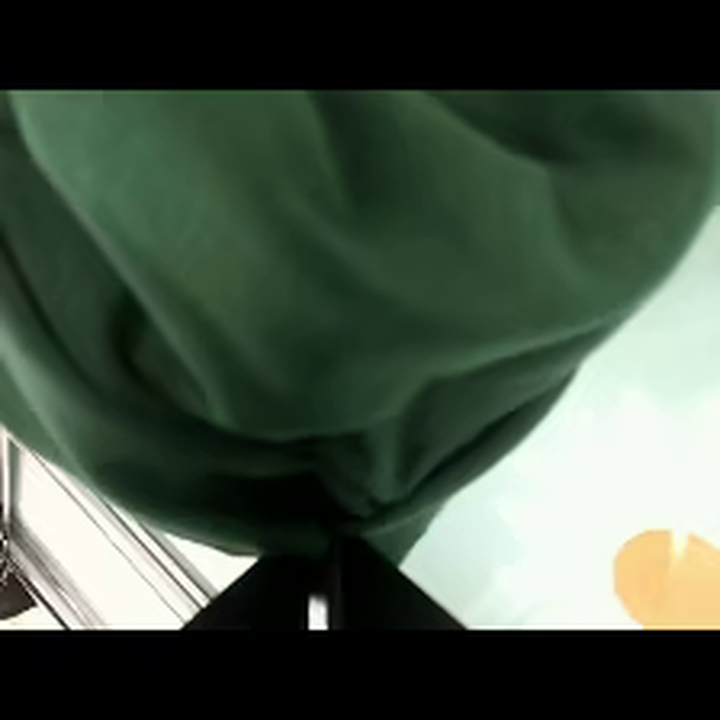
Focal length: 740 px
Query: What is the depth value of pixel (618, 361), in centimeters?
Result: 21 cm
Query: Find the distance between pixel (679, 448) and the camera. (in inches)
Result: 8 in
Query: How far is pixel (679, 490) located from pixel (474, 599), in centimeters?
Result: 10 cm
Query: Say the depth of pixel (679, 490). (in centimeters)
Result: 21 cm
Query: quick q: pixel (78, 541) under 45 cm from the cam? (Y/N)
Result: N
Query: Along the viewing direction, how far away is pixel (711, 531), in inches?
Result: 8 in
